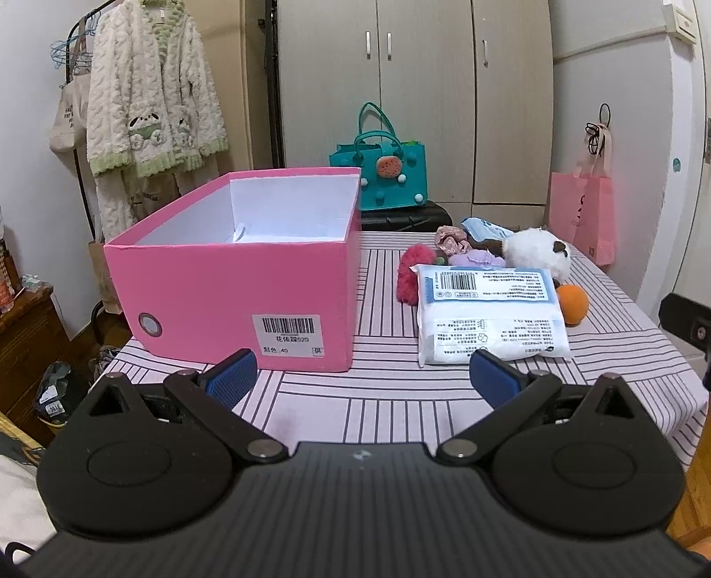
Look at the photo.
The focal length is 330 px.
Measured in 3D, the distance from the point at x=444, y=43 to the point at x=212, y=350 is forty-seven inches.
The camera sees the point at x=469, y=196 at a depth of forty-eight inches.
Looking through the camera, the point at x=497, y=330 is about eleven inches away.
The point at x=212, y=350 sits ten inches from the camera.
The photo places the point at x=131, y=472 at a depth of two inches.
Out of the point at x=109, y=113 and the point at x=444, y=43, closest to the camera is the point at x=109, y=113.
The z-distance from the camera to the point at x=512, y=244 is fourteen inches.
